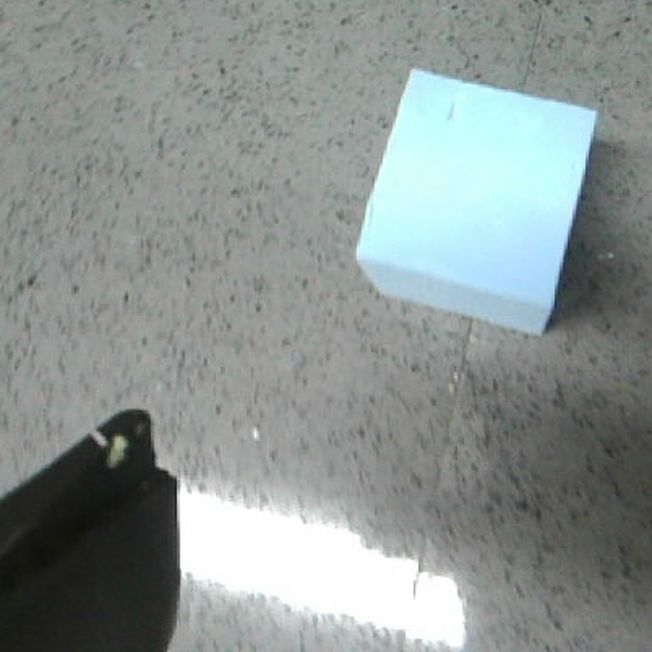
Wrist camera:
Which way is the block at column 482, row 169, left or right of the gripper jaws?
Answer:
Right
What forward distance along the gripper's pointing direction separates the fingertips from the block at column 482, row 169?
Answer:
13.2 cm
